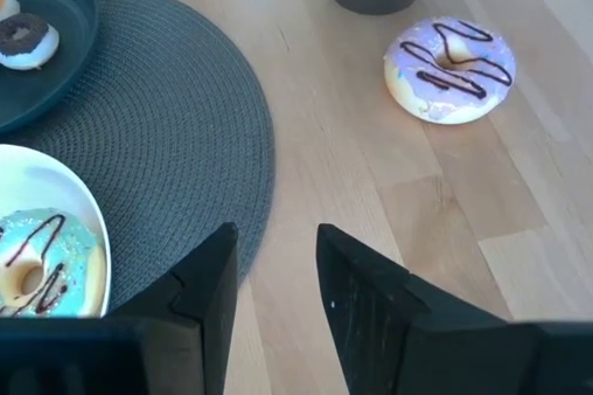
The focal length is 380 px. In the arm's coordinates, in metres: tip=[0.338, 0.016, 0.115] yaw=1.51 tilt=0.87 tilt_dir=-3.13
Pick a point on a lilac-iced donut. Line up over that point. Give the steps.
Lilac-iced donut: at (448, 57)
Where the gripper would land: (282, 321)
Gap right in the image: about 0.121 m
Gap up in the image: about 0.166 m
Image right, in the arm's axes = (cos(yaw), sin(yaw)) = (cos(1.51), sin(1.51)) = (0.061, 0.998)
Image up, in the arm's axes = (-sin(yaw), cos(yaw)) = (-0.998, 0.061)
Move = gap right * image right + gap up * image up = 0.121 * (0.061, 0.998) + 0.166 * (-0.998, 0.061) = (-0.158, 0.131) m
New position = tip + move = (0.338, 0.016) + (-0.158, 0.131) = (0.180, 0.147) m
Distance to move = sqrt((-0.158)^2 + 0.131^2) = 0.205 m
Lined up before the move (within 0.02 m)? 0.205 >= 0.02, so no
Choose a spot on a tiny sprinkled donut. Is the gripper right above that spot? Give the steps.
Tiny sprinkled donut: at (23, 37)
Where the gripper would land: (282, 321)
Gap right in the image: about -0.194 m
Gap up in the image: about 0.208 m
Image right, in the arm's axes = (cos(yaw), sin(yaw)) = (cos(1.51), sin(1.51)) = (0.061, 0.998)
Image up, in the arm's axes = (-sin(yaw), cos(yaw)) = (-0.998, 0.061)
Move = gap right * image right + gap up * image up = -0.194 * (0.061, 0.998) + 0.208 * (-0.998, 0.061) = (-0.219, -0.181) m
New position = tip + move = (0.338, 0.016) + (-0.219, -0.181) = (0.119, -0.165) m
Distance to move = sqrt((-0.219)^2 + (-0.181)^2) = 0.284 m
Lined up (within 0.02 m)? 0.284 >= 0.02, so no
